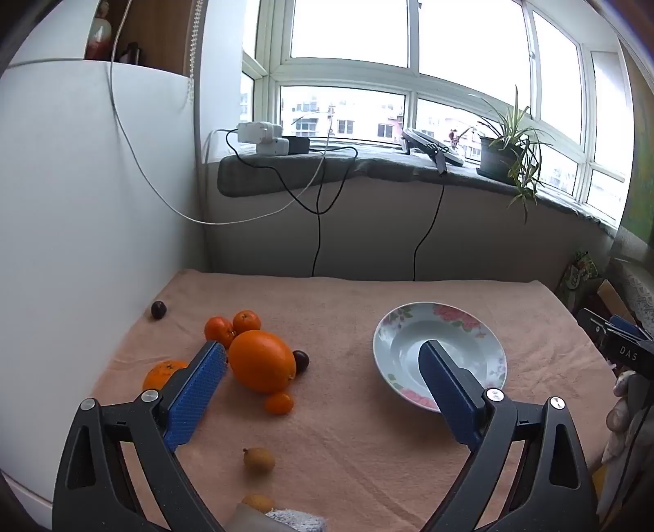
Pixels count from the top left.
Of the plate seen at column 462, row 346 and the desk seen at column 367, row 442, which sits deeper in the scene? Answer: The plate.
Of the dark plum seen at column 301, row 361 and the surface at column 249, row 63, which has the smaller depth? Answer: The dark plum seen at column 301, row 361.
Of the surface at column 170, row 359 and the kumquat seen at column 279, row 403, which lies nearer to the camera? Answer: The kumquat seen at column 279, row 403.
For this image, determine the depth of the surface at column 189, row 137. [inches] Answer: 16.2 in.
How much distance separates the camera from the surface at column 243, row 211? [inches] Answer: 20.6 in.
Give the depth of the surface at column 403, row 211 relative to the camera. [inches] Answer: 20.2 in.
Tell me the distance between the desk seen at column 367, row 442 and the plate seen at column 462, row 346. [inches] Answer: 7.3 in.
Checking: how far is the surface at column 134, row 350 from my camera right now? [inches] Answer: 10.4 in.
